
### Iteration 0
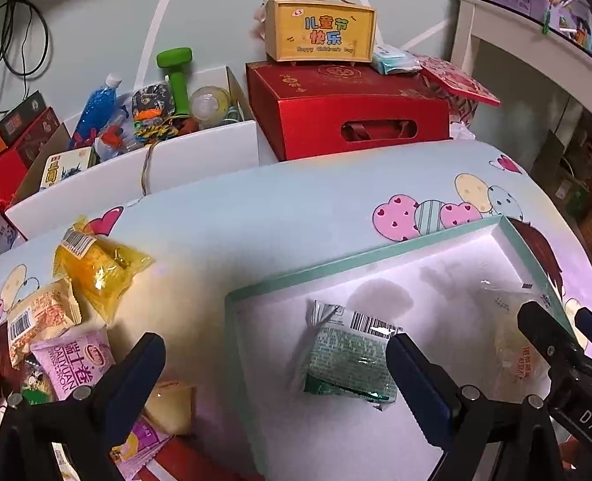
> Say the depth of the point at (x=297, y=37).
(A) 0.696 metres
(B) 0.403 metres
(B)
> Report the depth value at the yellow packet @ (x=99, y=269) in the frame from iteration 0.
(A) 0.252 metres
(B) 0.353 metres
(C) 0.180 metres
(C)

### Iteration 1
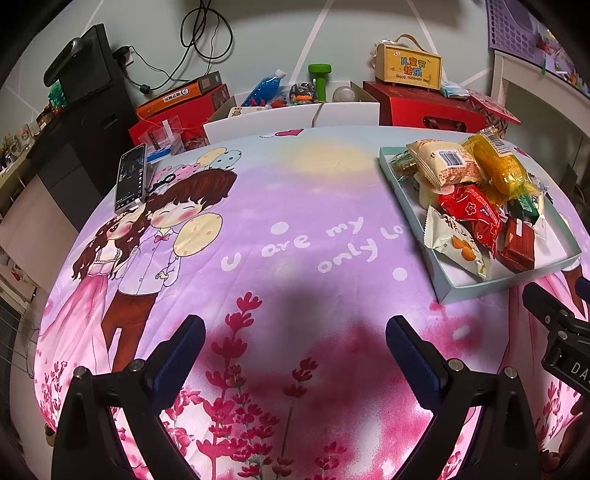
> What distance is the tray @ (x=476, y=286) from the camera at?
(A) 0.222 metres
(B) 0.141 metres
(B)
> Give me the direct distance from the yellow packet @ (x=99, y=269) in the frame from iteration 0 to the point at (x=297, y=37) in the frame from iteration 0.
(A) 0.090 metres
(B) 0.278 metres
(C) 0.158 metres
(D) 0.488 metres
(D)
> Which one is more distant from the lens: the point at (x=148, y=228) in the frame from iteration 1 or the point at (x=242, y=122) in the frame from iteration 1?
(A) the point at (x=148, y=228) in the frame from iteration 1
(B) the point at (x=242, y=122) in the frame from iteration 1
(B)
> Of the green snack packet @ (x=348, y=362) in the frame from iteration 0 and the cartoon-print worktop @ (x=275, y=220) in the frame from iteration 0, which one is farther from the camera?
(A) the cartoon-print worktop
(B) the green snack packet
(A)
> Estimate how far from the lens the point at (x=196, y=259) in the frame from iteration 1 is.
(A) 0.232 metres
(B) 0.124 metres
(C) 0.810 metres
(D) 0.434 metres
(A)
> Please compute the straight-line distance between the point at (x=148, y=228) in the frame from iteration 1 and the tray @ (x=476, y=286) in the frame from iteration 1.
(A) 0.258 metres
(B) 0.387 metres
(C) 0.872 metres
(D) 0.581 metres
(B)
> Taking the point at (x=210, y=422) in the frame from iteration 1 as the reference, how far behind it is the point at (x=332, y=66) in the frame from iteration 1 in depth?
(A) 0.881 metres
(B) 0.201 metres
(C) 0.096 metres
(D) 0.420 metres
(D)
